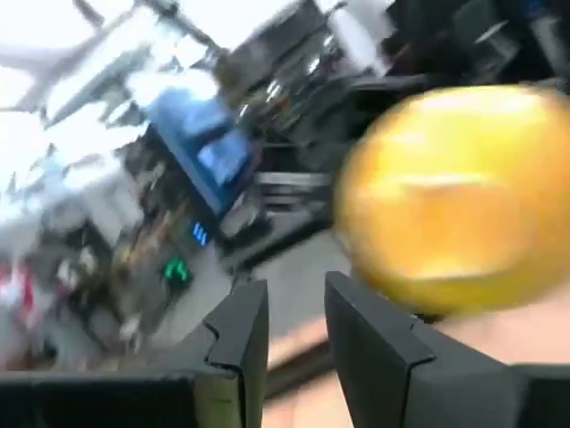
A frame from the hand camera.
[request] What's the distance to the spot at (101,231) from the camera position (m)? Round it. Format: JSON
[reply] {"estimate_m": 4.5}
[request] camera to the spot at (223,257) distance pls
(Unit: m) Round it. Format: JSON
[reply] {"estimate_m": 1.0}
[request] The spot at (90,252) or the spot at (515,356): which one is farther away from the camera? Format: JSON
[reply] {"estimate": "spot at (90,252)"}
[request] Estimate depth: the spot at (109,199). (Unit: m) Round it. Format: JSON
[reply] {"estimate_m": 4.5}
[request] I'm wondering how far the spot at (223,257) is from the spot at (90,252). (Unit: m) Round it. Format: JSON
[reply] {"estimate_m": 3.9}
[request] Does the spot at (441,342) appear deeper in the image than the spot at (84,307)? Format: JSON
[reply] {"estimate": false}
